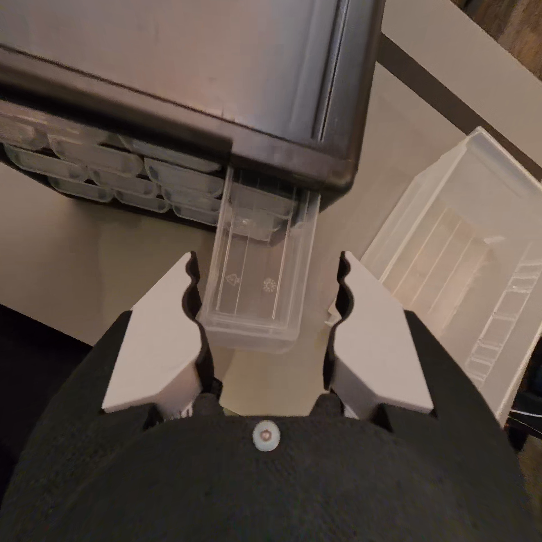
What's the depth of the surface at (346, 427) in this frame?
About 5.1 centimetres.
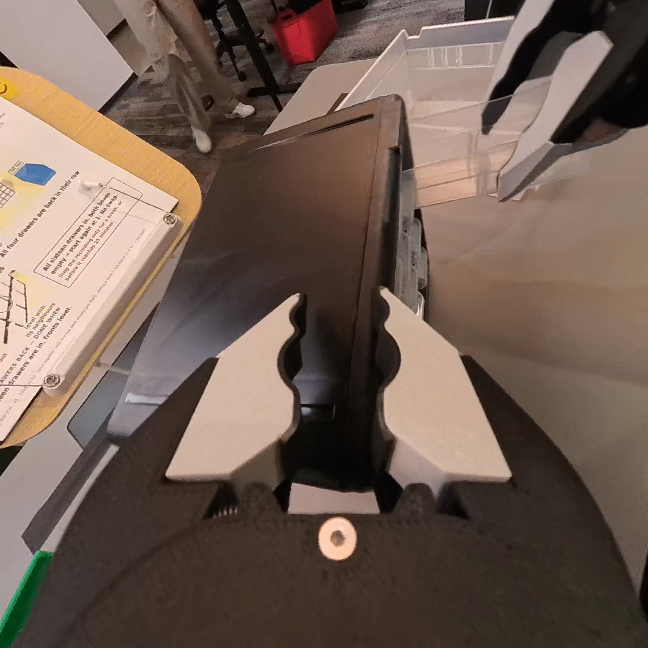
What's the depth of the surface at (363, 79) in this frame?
About 46.9 centimetres.
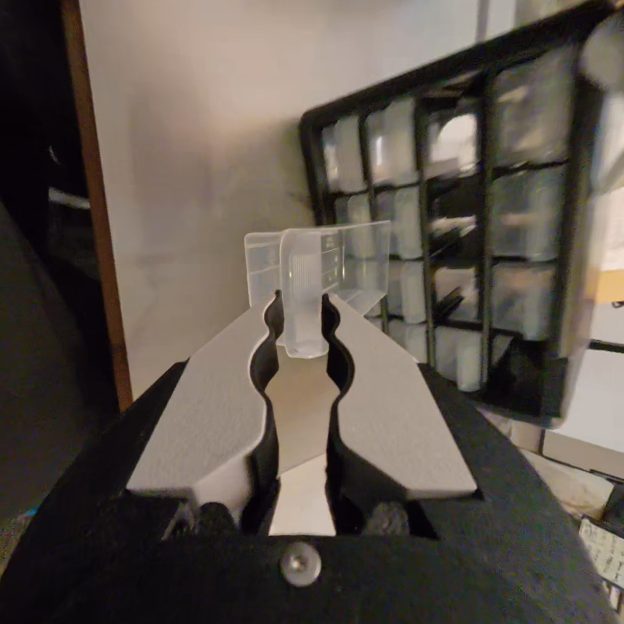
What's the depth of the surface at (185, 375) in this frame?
About 8.7 centimetres.
